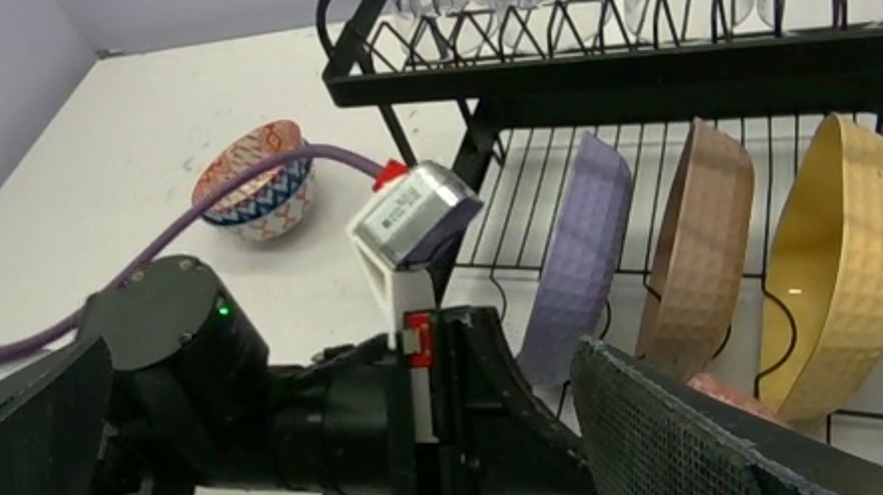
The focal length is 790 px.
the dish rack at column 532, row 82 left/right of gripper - right
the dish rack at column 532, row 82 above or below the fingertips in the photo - above
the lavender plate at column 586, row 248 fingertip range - 277 millimeters
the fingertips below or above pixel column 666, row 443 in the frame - above
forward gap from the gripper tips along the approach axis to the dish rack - 195 millimeters
